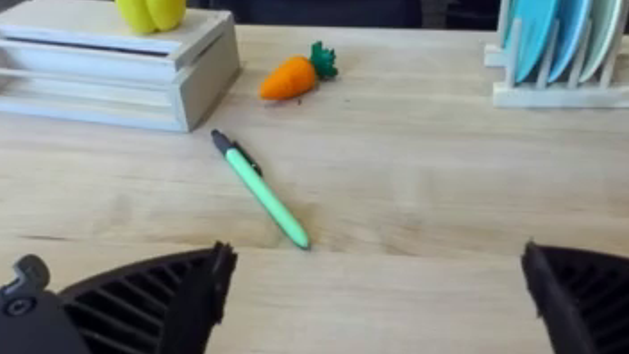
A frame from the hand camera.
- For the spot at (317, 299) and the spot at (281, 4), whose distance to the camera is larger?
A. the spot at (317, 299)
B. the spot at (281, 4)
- B
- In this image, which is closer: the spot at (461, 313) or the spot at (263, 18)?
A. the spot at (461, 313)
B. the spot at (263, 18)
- A
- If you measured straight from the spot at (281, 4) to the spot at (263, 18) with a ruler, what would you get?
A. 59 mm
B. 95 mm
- A
